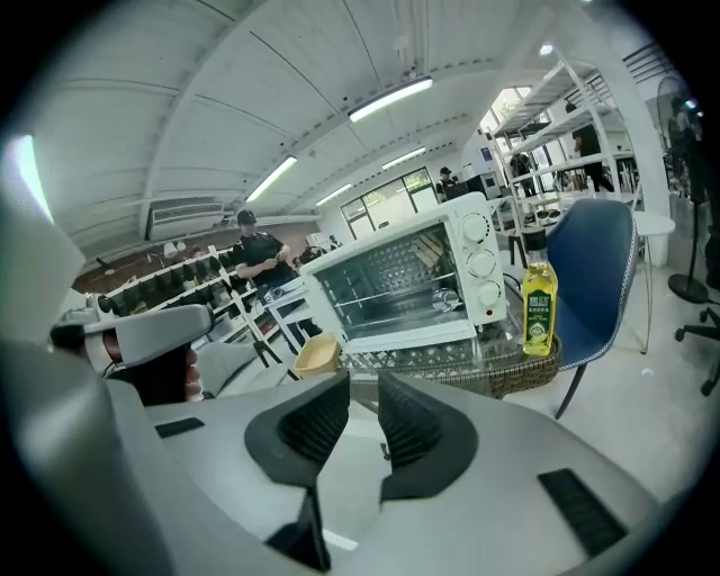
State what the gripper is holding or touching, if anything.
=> The gripper's jaws are open and holding nothing.
Distance of the spot at pixel (304, 194) from the lens?
=> 4.23m
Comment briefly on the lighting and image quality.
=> Brightly lit, with fisheye distortion and dark corners.
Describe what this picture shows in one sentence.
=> A fisheye view past a gripper's black-padded jaws shows a white toaster oven and a bottle of yellow oil on a woven-edged glass table, with a blue chair, shelves and people in a bright room behind.
camera to the oven at (405, 281) longer than camera to the spot at pixel (334, 304)?
=> yes
